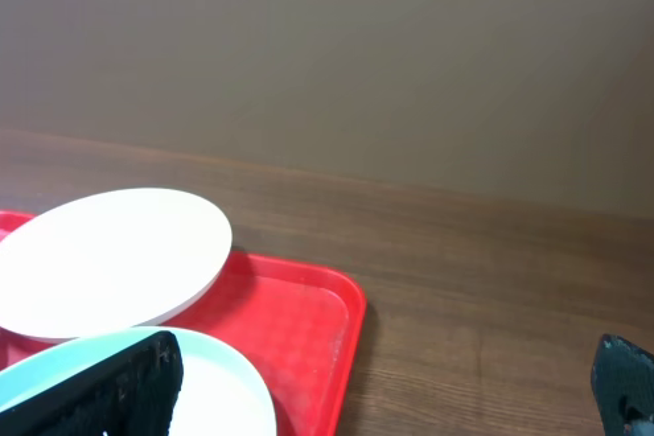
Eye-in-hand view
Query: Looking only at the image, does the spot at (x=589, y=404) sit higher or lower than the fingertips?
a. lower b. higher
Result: a.
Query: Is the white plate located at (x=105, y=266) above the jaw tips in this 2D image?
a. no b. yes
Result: b.
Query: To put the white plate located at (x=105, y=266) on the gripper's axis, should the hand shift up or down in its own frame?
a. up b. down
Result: b.
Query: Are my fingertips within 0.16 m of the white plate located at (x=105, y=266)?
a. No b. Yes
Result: a.
